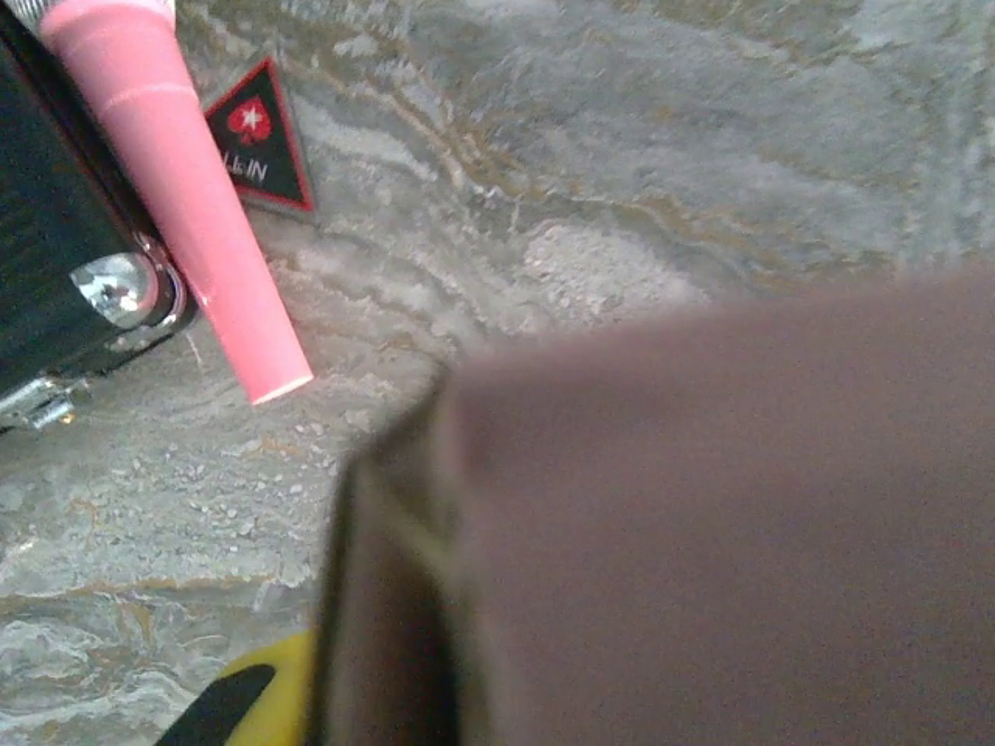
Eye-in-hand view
1. From the camera's own point of view, is the red spade toward its right or left?
left
2. Would the red spade sit on the right once the photo is rotated through 180 degrees?
yes
